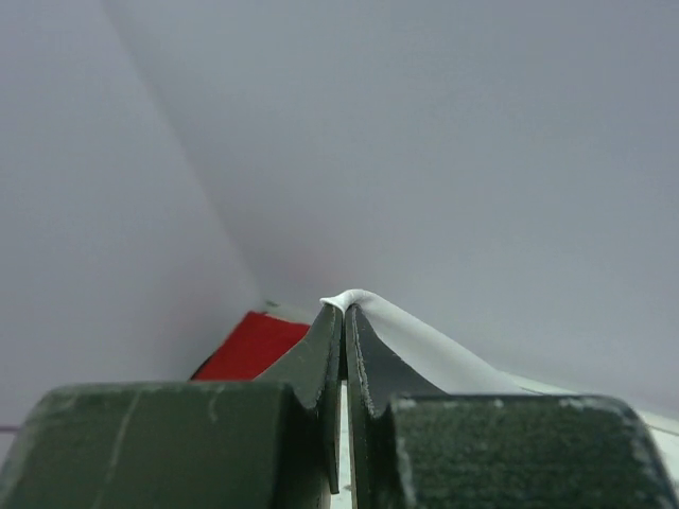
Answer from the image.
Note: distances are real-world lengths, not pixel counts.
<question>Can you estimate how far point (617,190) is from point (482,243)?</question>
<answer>About 0.185 meters</answer>
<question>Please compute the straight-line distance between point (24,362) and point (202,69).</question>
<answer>About 0.563 meters</answer>
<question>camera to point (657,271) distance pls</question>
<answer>About 0.478 meters</answer>
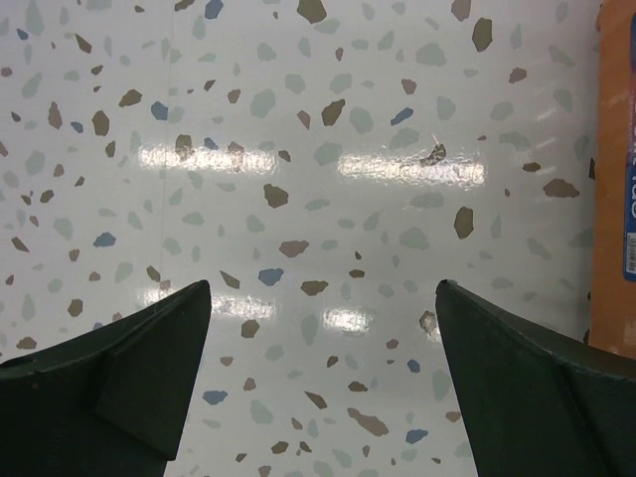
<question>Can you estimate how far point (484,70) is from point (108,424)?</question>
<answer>About 0.265 meters</answer>
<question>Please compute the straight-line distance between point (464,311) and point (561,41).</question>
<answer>About 0.213 meters</answer>
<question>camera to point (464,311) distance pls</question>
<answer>About 0.120 meters</answer>
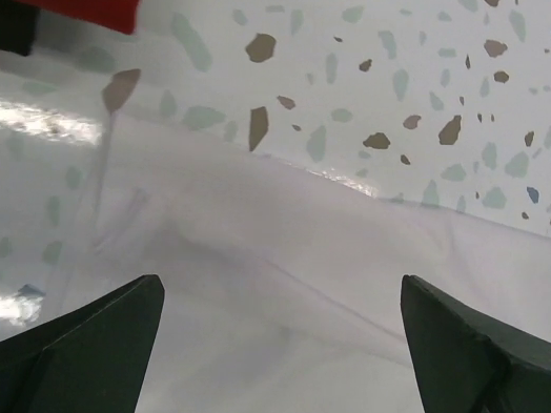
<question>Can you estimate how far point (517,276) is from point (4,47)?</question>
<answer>About 0.342 meters</answer>
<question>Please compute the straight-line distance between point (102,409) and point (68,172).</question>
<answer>About 0.140 meters</answer>
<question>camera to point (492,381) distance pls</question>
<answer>About 0.076 meters</answer>
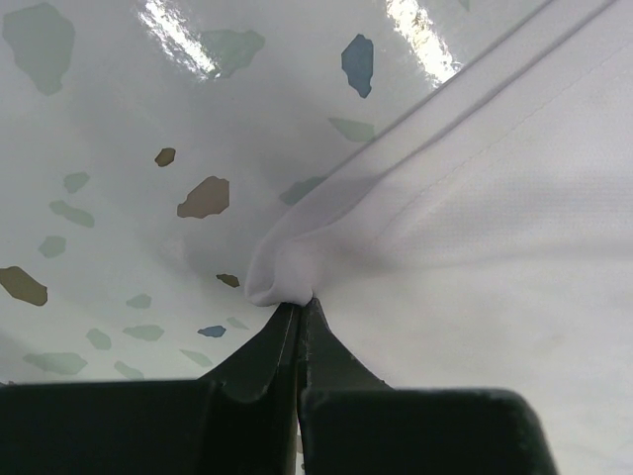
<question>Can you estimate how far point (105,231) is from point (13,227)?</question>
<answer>About 0.030 meters</answer>
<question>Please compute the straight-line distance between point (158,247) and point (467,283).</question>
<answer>About 0.114 meters</answer>
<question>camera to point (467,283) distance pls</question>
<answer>About 0.147 meters</answer>
